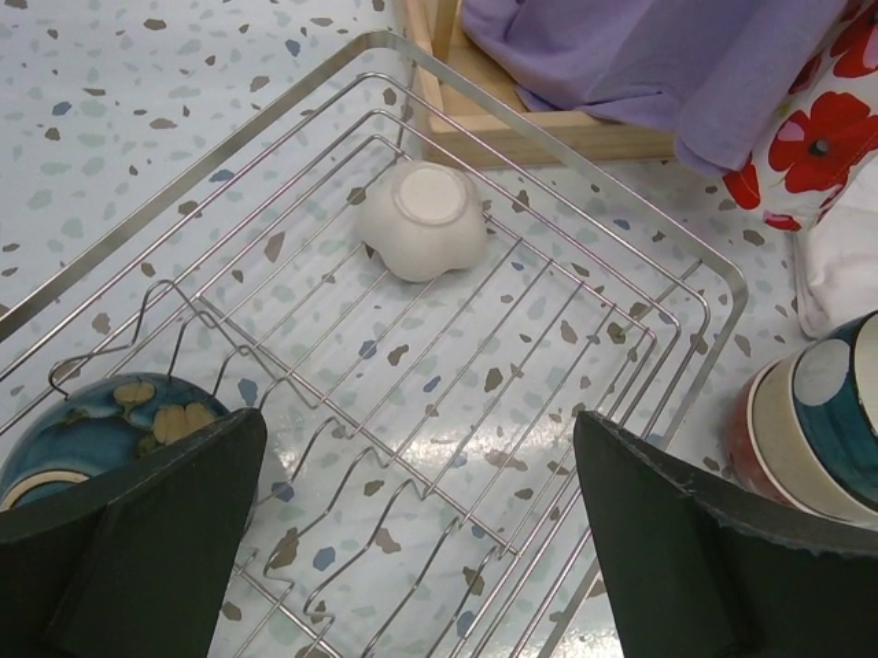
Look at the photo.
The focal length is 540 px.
In this photo, of the blue patterned bowl at <124, 417> and the dish rack at <419, 528>, the one closer to the camera is the blue patterned bowl.
A grasp on the small white bowl at <421, 222> requires a jaw opening of about 9.0 cm.
Along the camera's viewing axis, the small white bowl at <421, 222> is 36.6 cm out.
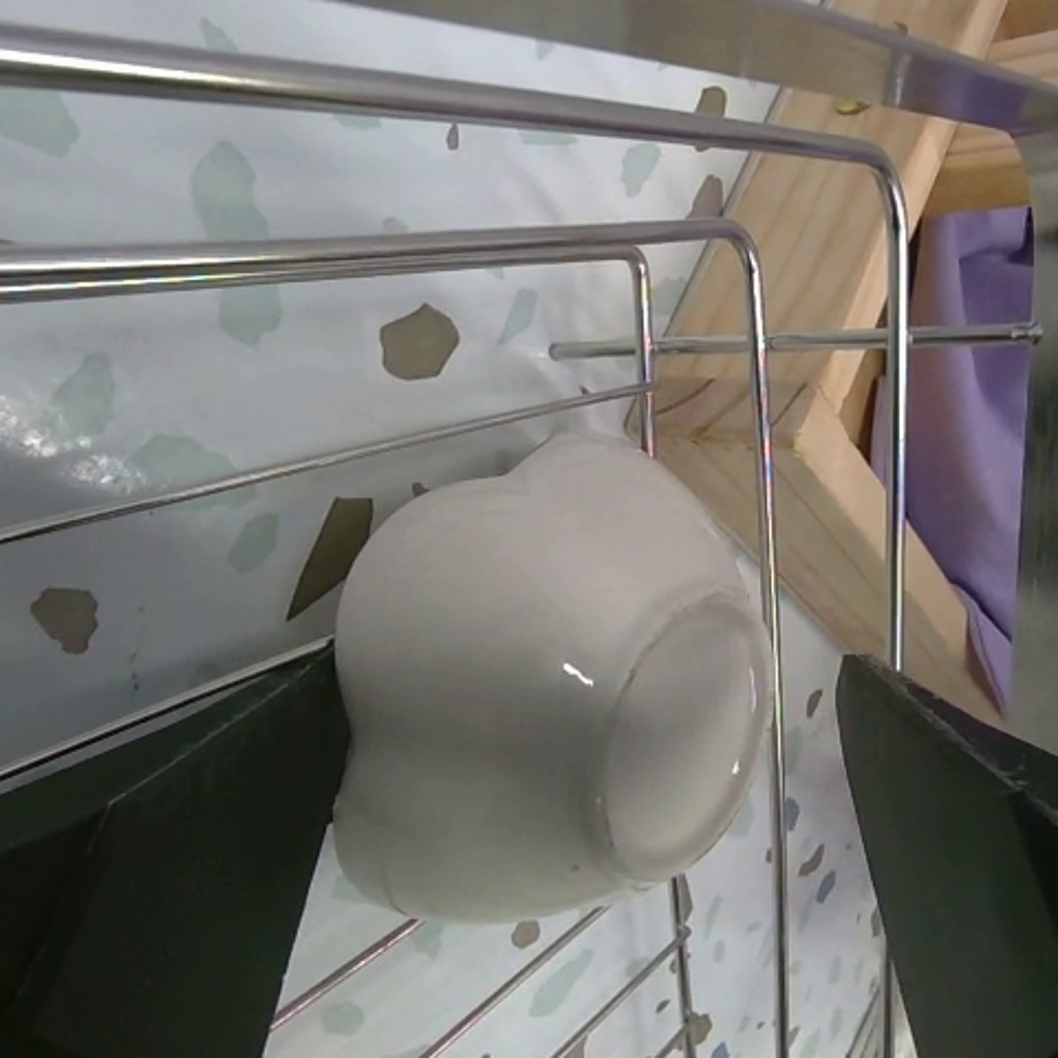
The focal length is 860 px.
A grasp on the small white round ceramic bowl requires a jaw opening of about 7.8 cm.
Along the camera's viewing axis, the small white round ceramic bowl is 13.1 cm out.
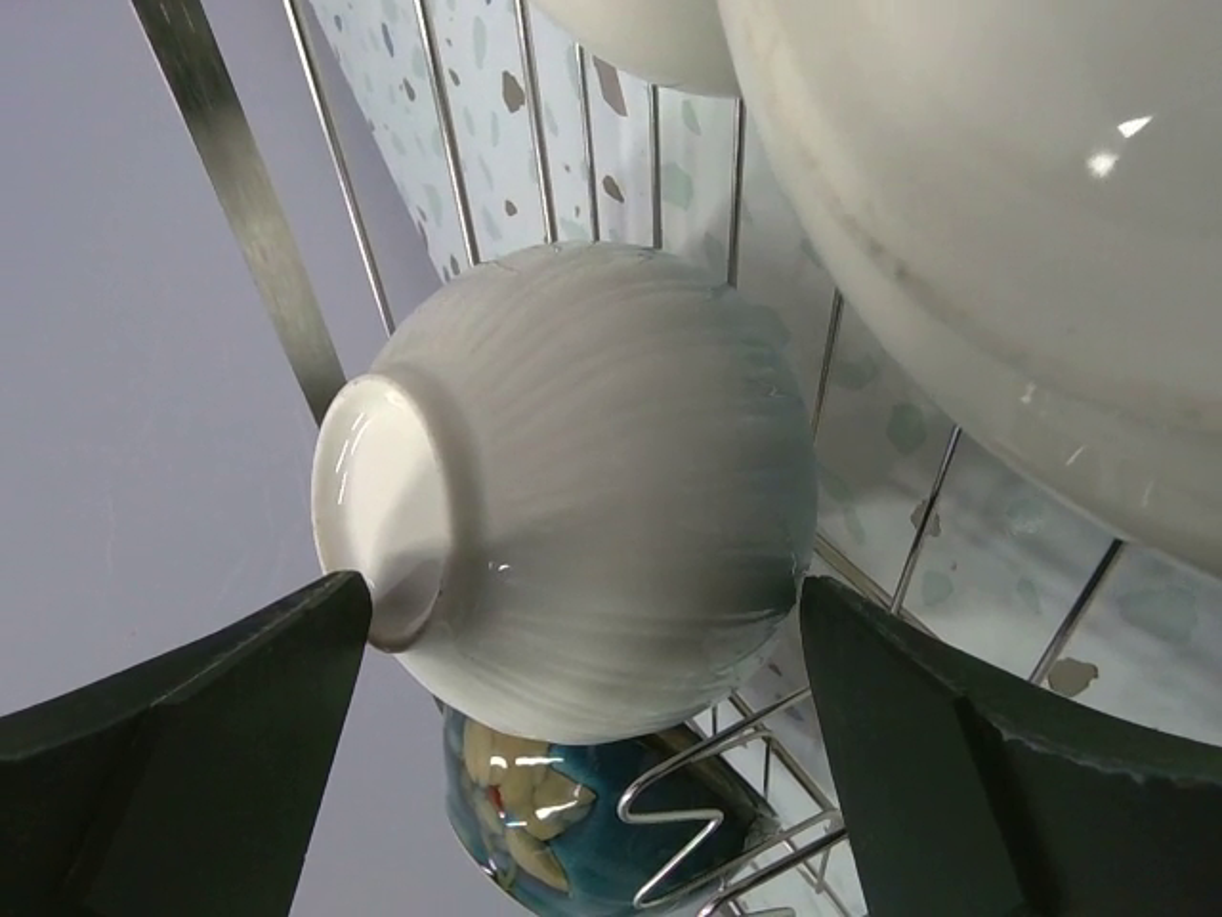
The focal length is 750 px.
A grasp on the white ribbed bowl at <566, 469> requires a jaw opening of about 10.6 cm.
Along the camera's viewing axis, the white ribbed bowl at <566, 469> is 12.6 cm out.
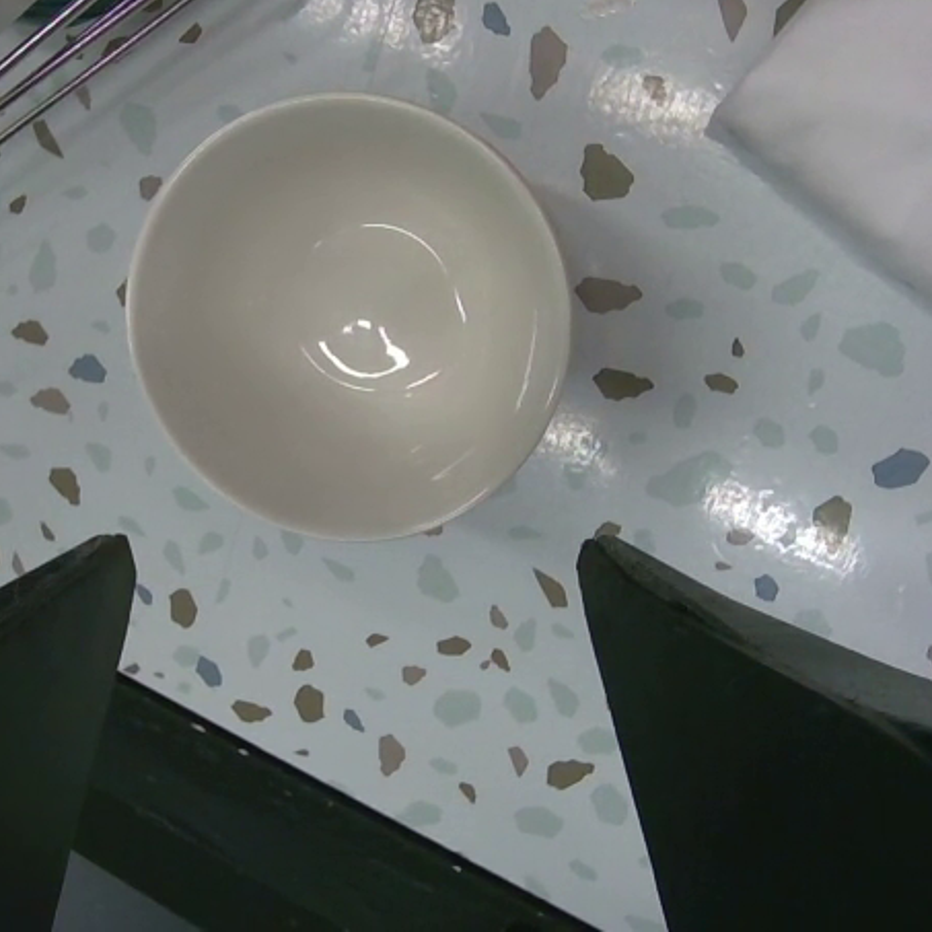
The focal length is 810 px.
Along the camera's viewing axis, the small white bowl is 26.7 cm out.
